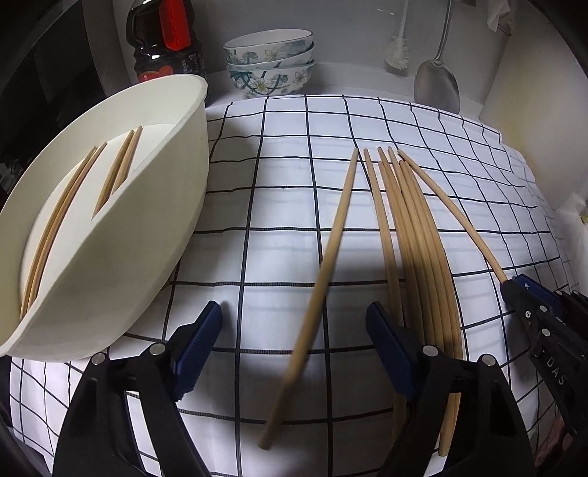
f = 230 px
Q1. Say the depth of the shared checked cloth @ <279, 206>. In millimeters, please.
A1. 159 millimetres

Q2. What is the true 3D distance from the shared checked cloth @ <279, 206> to the spot at <179, 173>, in millimeters?
A2. 80 millimetres

Q3. Find the depth of the spot at <205, 255>. In millimeters, please.
A3. 138 millimetres

Q4. Is the spot at <200, 184> farther from the camera than the spot at <357, 396>, or is it the other way around?
A4. the spot at <200, 184>

Q5. Camera distance of the spot at <169, 307>, in millimeters?
A5. 119 millimetres

Q6. distance camera the spot at <179, 173>
In millimeters, please.
A6. 93 millimetres

